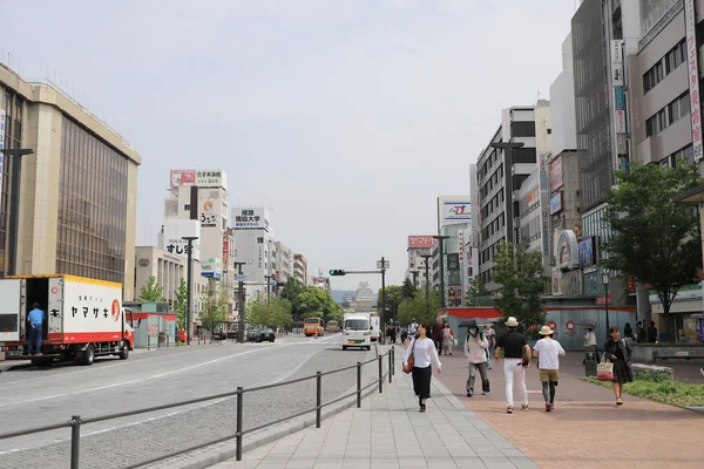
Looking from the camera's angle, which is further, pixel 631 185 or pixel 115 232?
pixel 115 232

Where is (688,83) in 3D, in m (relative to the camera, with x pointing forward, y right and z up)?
(39.16, 17.93, 8.04)

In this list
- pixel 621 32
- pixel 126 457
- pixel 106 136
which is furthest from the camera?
pixel 106 136

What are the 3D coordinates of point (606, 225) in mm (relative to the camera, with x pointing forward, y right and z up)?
(50031, 17310, 600)

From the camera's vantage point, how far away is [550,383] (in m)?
14.7

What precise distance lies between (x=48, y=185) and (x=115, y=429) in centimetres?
5497

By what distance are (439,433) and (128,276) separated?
231 ft

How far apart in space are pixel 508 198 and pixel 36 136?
134 feet

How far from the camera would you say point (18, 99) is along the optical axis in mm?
53812

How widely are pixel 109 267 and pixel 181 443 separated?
68.0 m

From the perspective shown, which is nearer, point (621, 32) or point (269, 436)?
point (269, 436)

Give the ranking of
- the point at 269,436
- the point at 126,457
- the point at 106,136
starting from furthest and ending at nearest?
the point at 106,136
the point at 269,436
the point at 126,457

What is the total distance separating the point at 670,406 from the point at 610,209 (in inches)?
763

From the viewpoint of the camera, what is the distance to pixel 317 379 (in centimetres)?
1165

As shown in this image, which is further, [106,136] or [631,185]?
[106,136]

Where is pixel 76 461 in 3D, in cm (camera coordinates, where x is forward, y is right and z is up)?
(540, -202, -167)

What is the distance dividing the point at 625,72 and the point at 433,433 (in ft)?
136

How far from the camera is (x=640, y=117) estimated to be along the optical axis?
45.8 m

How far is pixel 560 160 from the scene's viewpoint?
200 ft

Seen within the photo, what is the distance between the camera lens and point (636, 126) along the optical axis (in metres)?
46.0

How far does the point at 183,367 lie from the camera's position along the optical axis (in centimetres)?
2894

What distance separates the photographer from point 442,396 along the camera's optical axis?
57.1 feet

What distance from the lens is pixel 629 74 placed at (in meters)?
46.7
